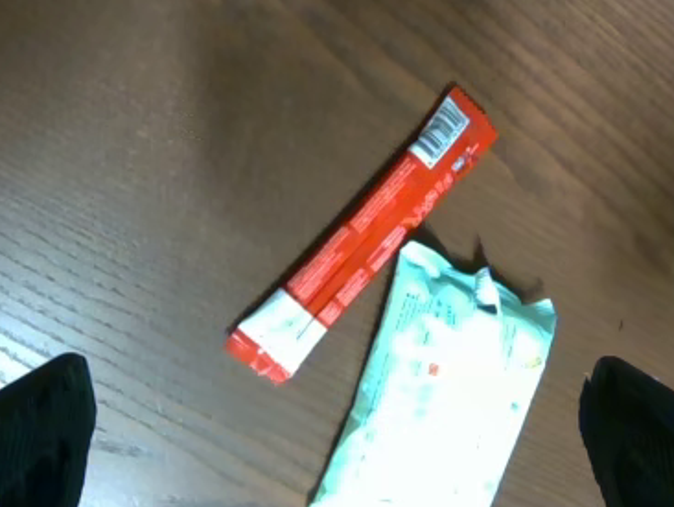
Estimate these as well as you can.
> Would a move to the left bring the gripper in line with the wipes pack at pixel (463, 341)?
Nope.
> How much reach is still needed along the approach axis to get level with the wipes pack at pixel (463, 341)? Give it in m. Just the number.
0.129
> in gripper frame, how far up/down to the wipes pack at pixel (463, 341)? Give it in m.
0.104 down
